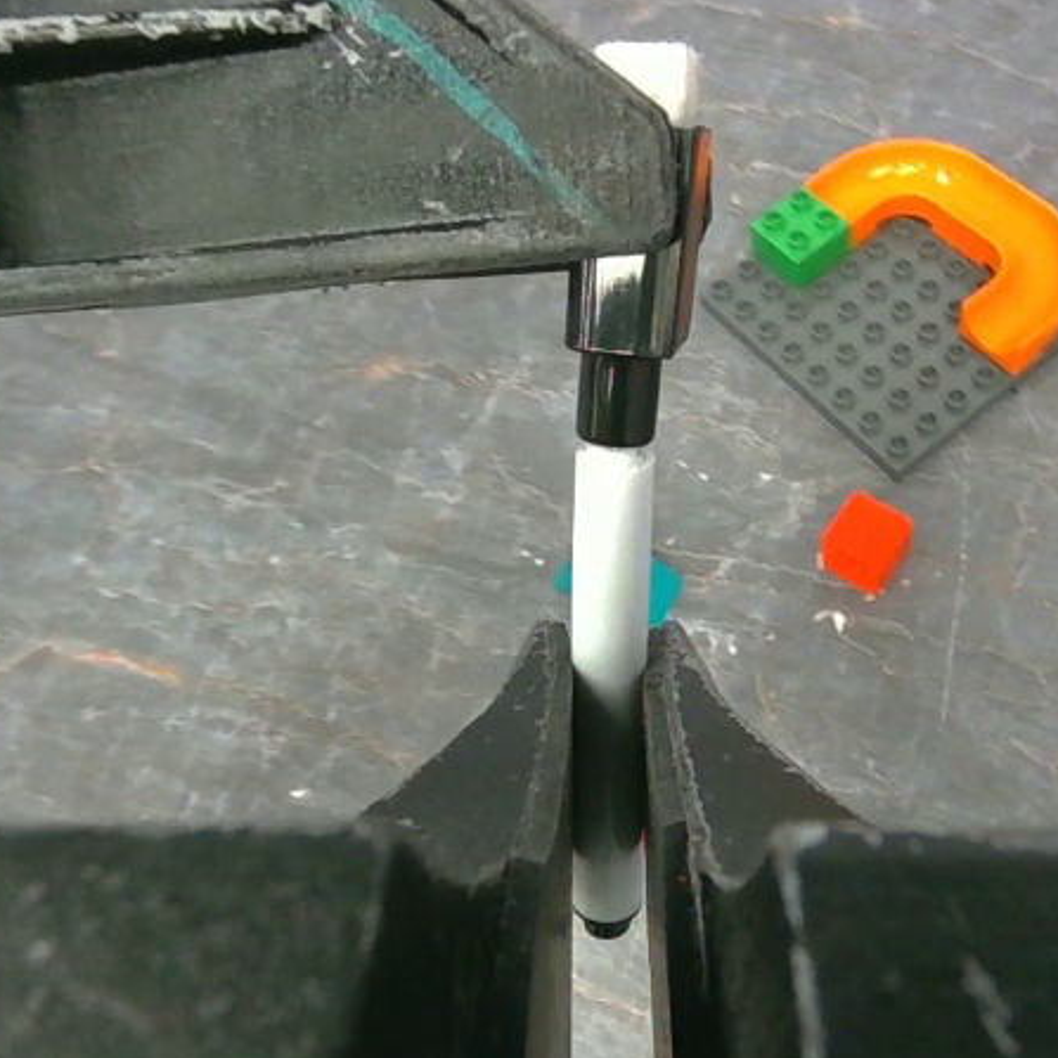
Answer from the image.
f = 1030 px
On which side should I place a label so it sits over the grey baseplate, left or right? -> Right.
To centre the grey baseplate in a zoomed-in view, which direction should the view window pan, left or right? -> Right.
